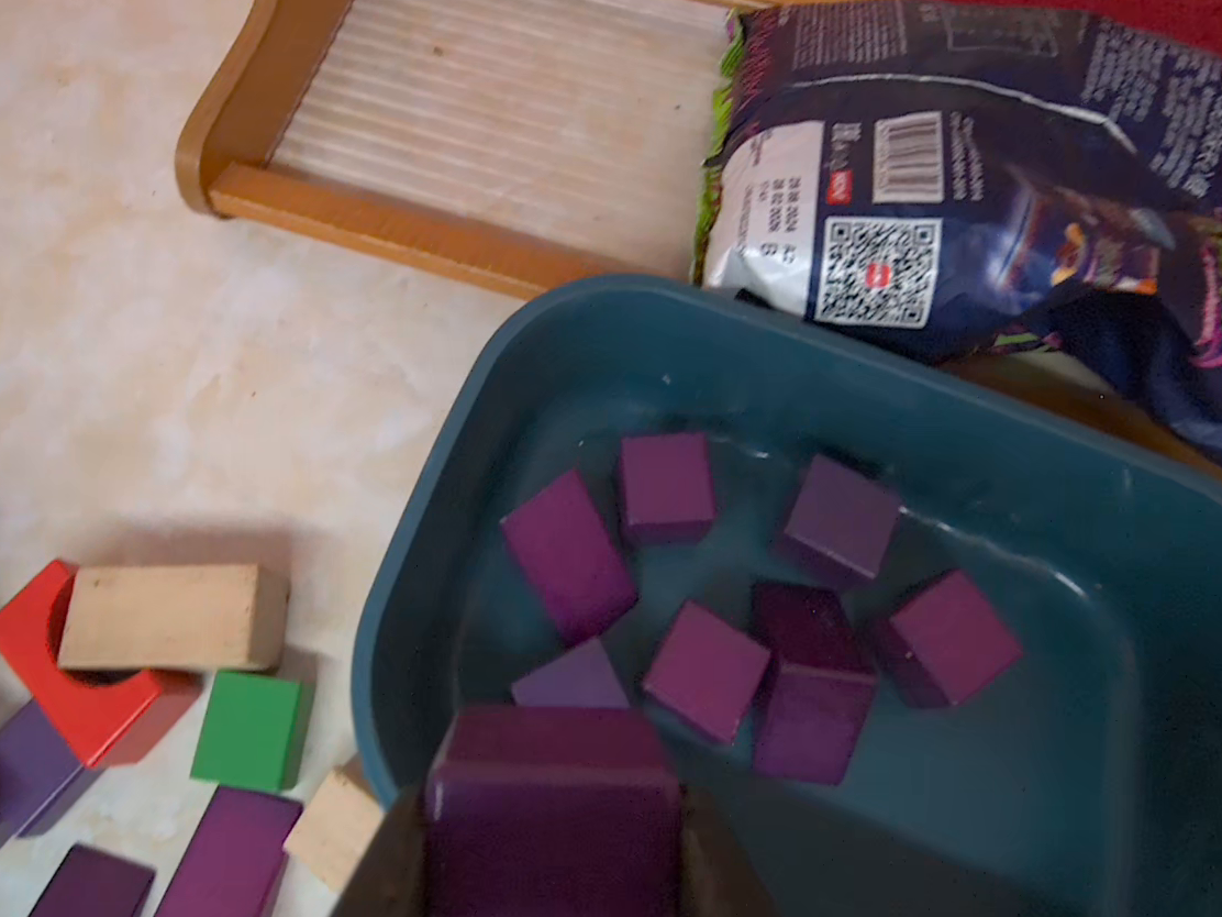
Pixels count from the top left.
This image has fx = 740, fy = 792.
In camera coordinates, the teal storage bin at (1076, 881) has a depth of 226 mm.
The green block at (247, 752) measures 32 mm across.
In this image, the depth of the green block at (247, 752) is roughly 232 mm.
